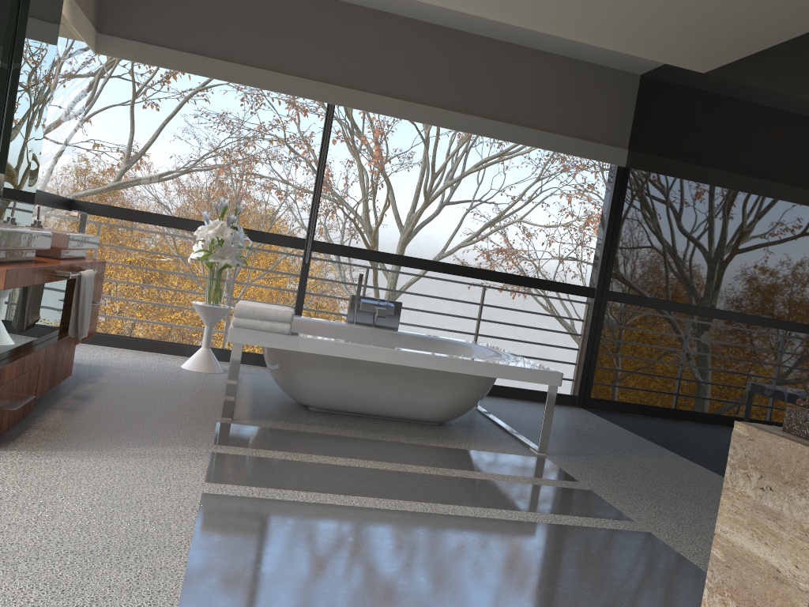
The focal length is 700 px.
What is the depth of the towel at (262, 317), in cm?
390.7
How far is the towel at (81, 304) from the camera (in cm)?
366.7
